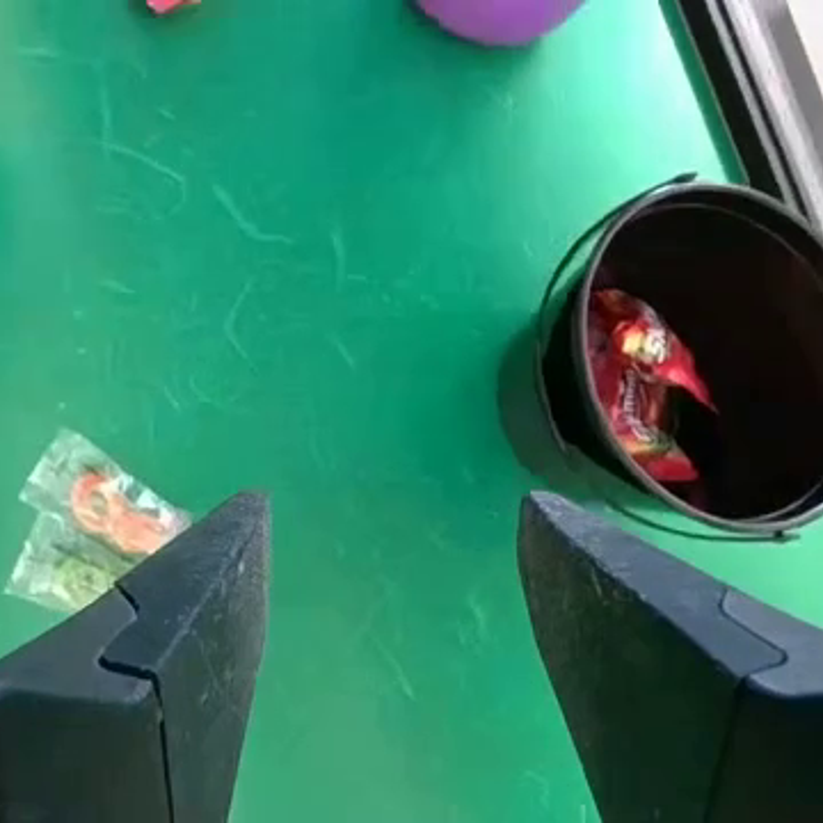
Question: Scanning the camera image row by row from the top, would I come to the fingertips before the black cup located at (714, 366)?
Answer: no

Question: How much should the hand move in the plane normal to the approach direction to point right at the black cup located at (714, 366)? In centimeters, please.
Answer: right: 18.3 centimeters; down: 6.2 centimeters

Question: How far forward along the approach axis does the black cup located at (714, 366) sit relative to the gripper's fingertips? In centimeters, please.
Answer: roughly 27.7 centimeters

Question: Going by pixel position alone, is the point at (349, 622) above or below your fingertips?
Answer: below

